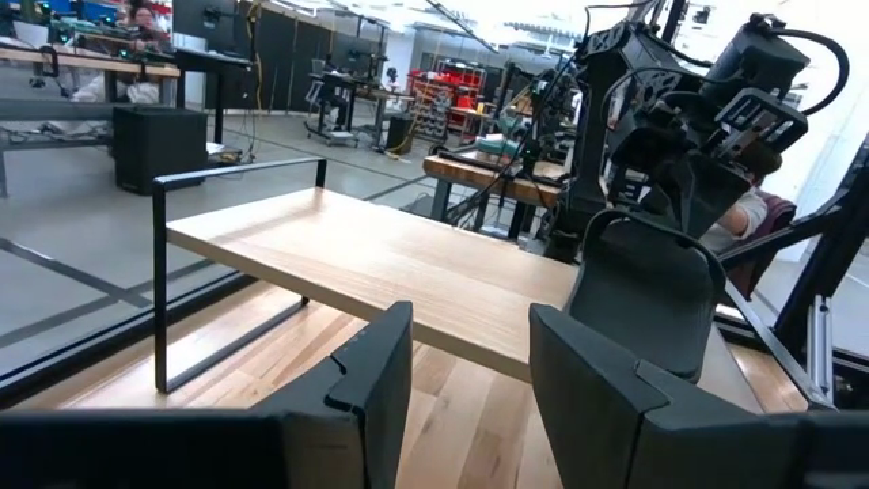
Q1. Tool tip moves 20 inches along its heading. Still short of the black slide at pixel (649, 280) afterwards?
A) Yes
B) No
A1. B

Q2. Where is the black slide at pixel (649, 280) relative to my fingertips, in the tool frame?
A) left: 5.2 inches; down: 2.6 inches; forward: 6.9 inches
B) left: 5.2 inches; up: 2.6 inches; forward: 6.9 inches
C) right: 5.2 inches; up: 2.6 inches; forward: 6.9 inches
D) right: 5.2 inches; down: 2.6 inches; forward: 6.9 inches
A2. D

